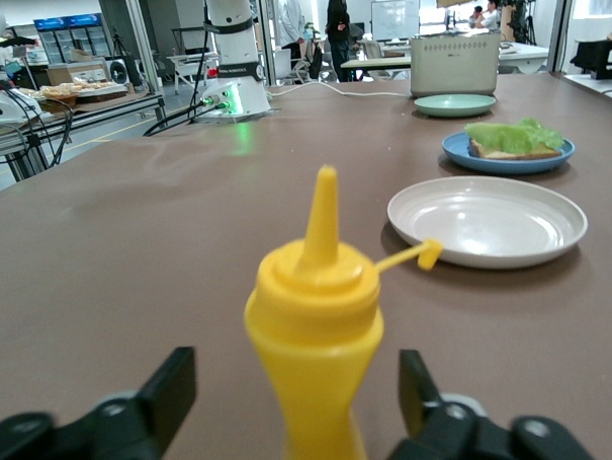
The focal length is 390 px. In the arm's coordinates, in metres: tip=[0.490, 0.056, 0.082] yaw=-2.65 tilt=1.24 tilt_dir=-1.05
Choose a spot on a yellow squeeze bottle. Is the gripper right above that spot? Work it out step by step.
Yellow squeeze bottle: pixel (314, 317)
Going straight down, the gripper lands: below the image
Offset right in the image: about 0.011 m
Offset up in the image: about -0.034 m, ignoring height (the point only appears above the landing spot because of the viewpoint)
Image right, in the arm's axes = (cos(yaw), sin(yaw)) = (cos(-2.65), sin(-2.65)) = (-0.882, -0.472)
Image up, in the arm's axes = (-sin(yaw), cos(yaw)) = (0.472, -0.882)
Move = offset right * image right + offset up * image up = 0.011 * (-0.882, -0.472) + (-0.034) * (0.472, -0.882) = (-0.026, 0.025) m
Goal = tip + move = (0.490, 0.056) + (-0.026, 0.025) = (0.464, 0.081) m
Distance to move = sqrt((-0.026)^2 + 0.025^2) = 0.036 m
Lined up (within 0.02 m)? 0.036 >= 0.02, so no
